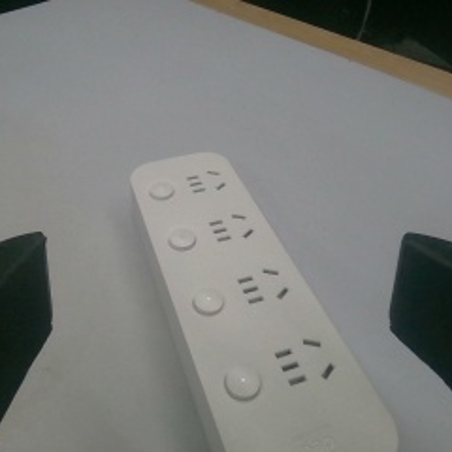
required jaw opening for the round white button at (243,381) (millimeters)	15
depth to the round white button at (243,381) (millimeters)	170
